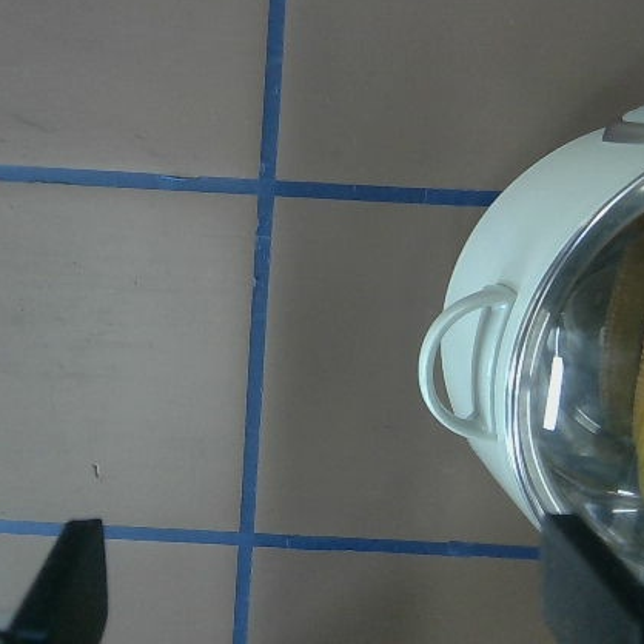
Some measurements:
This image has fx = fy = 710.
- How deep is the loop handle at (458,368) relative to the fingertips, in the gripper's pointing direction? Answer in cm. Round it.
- roughly 21 cm
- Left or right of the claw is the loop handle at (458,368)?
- right
